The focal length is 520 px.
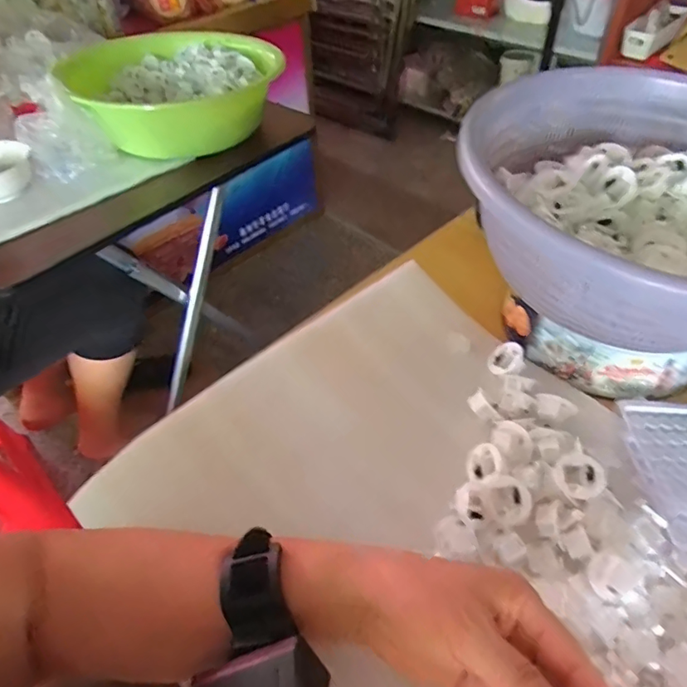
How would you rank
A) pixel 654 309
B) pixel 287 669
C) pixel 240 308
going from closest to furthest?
pixel 287 669, pixel 654 309, pixel 240 308

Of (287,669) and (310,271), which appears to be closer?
(287,669)

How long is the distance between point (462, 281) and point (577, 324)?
11.95 inches

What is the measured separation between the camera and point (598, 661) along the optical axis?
301 millimetres

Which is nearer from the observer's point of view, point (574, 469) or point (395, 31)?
point (574, 469)

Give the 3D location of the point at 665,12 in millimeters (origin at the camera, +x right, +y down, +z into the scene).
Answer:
(1031, -1060, 1648)

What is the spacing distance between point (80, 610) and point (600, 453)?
37.4 centimetres

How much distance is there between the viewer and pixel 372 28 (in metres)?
2.019

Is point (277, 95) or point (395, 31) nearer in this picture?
point (277, 95)

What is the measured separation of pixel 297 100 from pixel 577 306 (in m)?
1.494

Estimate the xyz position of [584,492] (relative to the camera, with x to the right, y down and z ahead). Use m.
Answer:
(0.165, 0.102, 0.352)

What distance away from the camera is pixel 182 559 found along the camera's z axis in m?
0.312

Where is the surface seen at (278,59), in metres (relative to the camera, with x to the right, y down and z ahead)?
(-0.102, -0.445, 0.807)

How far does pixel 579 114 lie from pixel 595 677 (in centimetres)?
42.9

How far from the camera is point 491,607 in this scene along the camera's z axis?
10.11 inches

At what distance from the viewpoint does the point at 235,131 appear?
2.817 feet

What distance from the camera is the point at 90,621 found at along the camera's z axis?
0.305m

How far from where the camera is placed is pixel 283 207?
68.29 inches

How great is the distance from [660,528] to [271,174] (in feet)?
4.613

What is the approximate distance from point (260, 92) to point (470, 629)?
0.791 metres

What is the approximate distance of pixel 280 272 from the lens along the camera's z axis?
1.885 metres

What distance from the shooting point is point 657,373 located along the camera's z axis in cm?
42.0

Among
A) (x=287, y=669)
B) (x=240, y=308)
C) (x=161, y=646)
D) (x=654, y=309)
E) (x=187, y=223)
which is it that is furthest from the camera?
(x=240, y=308)
